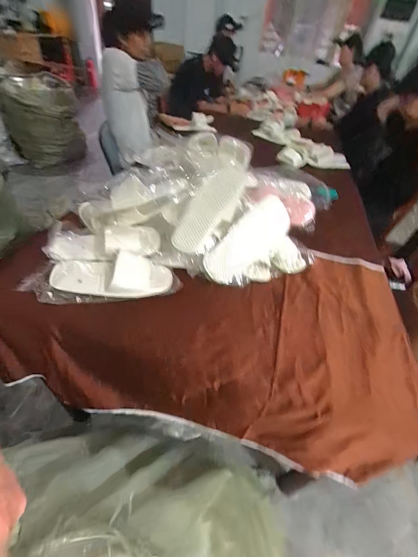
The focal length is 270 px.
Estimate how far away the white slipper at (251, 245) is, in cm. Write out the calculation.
Opposite edges: (211, 279), (284, 206)
Real size across the view ≈ 26.7 cm
Size in the image = √((284 - 211)² + (279 - 206)²) = 103 px
Depth = focal length × real size / size in the image = 270 × 26.7 / 103 = 70.0 cm
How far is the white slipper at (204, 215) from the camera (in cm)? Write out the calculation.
Opposite edges: (234, 166), (186, 253)
Real size across the view ≈ 25.5 cm
Size in the image = √((234 - 186)² + (253 - 166)²) = 99 px
Depth = focal length × real size / size in the image = 270 × 25.5 / 99 = 69.5 cm
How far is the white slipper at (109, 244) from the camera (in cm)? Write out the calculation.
Opposite edges: (47, 241), (161, 243)
Real size across the view ≈ 28.8 cm
Size in the image = √((161 - 47)² + (243 - 241)²) = 114 px
Depth = focal length × real size / size in the image = 270 × 28.8 / 114 = 68.2 cm
